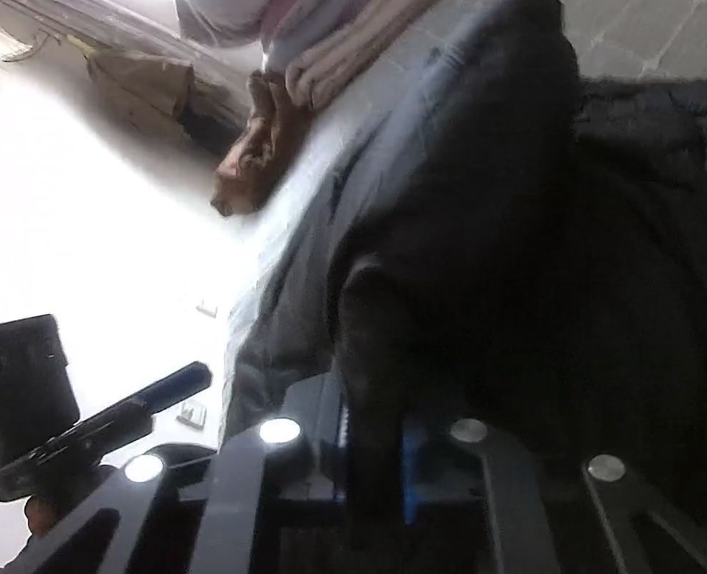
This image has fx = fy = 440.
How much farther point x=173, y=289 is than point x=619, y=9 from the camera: 1.31 m.
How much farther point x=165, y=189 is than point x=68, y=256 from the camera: 0.52 m.
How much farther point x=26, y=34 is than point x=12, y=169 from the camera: 0.33 m.
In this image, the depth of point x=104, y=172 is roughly 1.70 m.
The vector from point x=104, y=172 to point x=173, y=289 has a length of 0.67 m.
